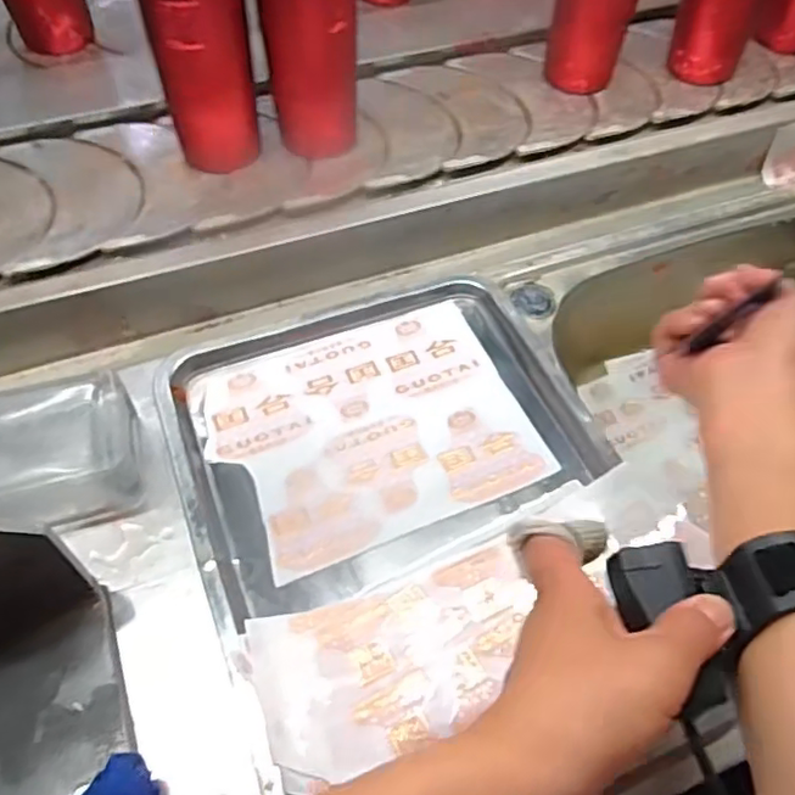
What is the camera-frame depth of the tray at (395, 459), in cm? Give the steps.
Opposite edges: (193, 537), (566, 399)
Real size across the line of sight ≈ 28.9 cm
Apparent size = √((566 - 193)² + (537 - 399)²) = 398 px
Focal length ≈ 720 px
Depth = focal length × real size / apparent size = 720 × 28.9 / 398 = 52.3 cm
